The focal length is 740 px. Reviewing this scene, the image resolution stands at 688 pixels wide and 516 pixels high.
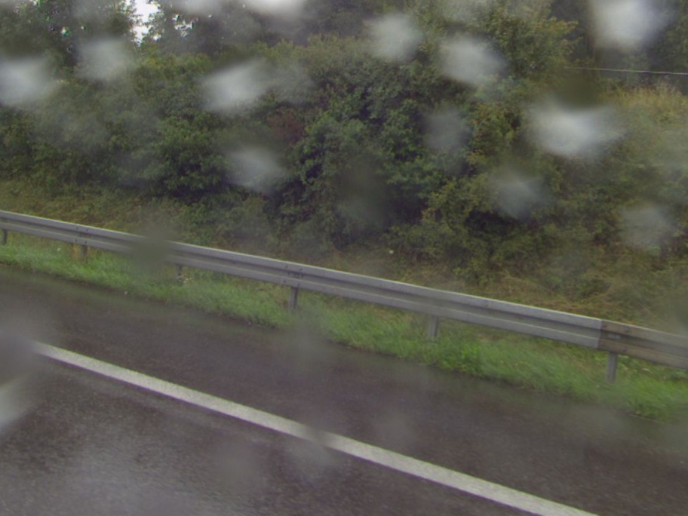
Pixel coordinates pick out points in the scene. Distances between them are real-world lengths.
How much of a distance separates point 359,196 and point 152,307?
14.7 ft

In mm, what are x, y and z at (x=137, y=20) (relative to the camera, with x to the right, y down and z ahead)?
(-5710, -6323, 19880)

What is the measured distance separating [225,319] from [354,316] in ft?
5.65

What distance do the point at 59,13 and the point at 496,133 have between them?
510 inches

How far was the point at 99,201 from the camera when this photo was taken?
54.0 feet

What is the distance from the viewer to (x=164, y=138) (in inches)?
608

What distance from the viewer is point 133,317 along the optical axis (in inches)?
432

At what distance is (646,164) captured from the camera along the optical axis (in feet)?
41.6

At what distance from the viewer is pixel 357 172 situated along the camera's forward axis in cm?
1366

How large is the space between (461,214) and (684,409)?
5549mm

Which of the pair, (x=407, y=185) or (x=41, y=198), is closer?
(x=407, y=185)

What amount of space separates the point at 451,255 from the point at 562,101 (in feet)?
10.7

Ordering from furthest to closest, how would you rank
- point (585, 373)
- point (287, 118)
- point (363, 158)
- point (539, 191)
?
point (287, 118) → point (363, 158) → point (539, 191) → point (585, 373)

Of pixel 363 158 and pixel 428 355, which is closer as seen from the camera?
pixel 428 355

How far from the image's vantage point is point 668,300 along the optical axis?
1113 centimetres

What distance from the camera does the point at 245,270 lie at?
1028cm

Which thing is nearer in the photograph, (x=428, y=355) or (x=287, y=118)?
(x=428, y=355)

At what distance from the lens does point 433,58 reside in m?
13.6

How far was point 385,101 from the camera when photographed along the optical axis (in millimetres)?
13543

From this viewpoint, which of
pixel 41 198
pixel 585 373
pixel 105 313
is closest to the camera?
pixel 585 373

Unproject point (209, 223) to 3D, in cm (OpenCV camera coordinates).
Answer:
(-275, -67, 1499)

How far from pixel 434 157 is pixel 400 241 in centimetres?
158

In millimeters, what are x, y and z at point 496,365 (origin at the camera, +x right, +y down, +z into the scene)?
(1698, 1151, 8637)
